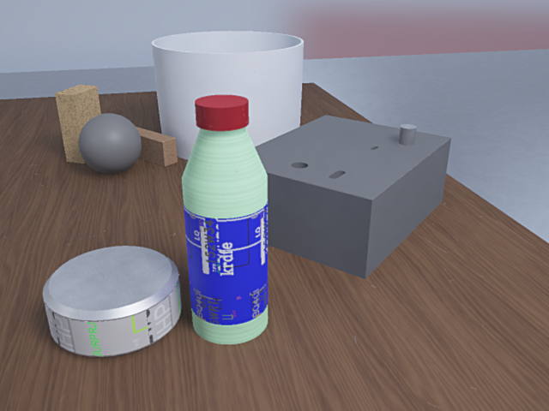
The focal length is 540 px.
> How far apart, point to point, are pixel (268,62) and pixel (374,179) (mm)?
241 mm
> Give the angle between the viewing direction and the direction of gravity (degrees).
65 degrees
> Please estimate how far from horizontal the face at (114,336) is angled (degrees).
90 degrees
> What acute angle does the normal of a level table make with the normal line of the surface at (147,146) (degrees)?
90 degrees
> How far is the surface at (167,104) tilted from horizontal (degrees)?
88 degrees
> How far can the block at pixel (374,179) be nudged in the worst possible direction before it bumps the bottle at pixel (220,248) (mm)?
72 mm
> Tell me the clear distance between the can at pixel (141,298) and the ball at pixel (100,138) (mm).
204 mm
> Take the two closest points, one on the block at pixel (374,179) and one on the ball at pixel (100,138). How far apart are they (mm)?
160 mm
